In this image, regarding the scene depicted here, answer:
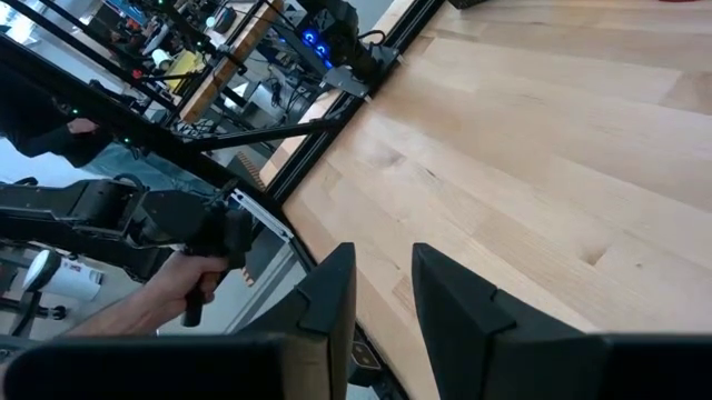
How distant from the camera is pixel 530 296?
0.383 metres

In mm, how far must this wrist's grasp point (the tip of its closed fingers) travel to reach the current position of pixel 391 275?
418

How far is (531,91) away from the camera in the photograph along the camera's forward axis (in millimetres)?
509

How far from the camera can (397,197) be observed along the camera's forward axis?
580 millimetres

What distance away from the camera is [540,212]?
1.374ft

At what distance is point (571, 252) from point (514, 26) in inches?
15.96

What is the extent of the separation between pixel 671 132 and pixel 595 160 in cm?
7.0

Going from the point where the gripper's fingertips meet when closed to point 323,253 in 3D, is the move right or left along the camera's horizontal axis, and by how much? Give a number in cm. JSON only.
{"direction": "left", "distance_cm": 6.5}

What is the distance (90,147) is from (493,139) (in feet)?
6.817

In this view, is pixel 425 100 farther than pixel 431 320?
Yes

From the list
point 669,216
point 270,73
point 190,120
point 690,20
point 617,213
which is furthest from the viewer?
point 270,73

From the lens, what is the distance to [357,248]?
58.3cm

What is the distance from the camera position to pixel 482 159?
1.666 feet

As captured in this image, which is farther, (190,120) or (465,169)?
(190,120)

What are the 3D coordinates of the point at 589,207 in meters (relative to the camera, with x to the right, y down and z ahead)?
(0.253, 0.010, 0.387)

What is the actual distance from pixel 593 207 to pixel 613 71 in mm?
188

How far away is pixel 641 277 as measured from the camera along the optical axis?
329 millimetres

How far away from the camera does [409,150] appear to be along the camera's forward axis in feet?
2.007

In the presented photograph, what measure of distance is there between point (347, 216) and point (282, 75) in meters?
2.679

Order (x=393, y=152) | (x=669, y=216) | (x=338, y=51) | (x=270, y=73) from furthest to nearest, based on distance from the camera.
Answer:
(x=270, y=73), (x=338, y=51), (x=393, y=152), (x=669, y=216)

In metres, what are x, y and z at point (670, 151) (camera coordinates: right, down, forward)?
(0.320, -0.047, 0.363)

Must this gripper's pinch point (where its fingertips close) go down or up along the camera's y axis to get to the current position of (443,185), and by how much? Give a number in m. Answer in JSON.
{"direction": "up", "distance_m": 0.037}

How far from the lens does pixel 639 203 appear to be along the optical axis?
35.9 cm

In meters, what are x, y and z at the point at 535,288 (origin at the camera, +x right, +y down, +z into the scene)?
(0.193, 0.097, 0.382)

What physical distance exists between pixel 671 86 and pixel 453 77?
0.308 metres

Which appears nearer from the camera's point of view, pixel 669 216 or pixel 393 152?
pixel 669 216

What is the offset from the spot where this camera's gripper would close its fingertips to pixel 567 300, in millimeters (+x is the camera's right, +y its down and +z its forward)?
(203, 85, 249)
